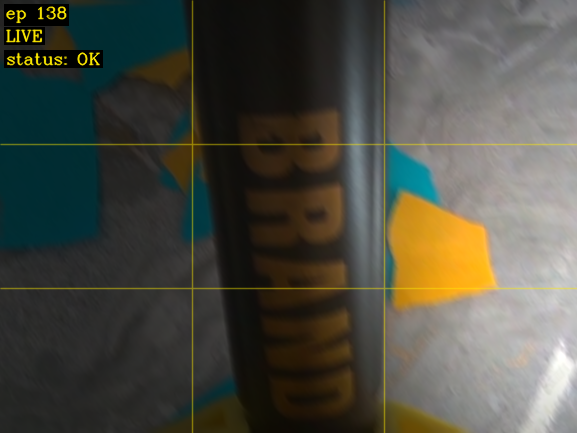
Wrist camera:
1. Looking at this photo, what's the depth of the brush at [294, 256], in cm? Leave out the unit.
6.0
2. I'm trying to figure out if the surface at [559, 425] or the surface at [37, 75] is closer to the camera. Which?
surface at [559, 425]
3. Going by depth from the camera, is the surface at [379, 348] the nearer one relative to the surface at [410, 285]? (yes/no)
yes
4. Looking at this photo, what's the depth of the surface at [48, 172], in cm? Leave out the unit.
22.1
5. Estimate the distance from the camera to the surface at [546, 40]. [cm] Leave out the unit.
24.1
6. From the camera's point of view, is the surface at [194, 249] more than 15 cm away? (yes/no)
yes
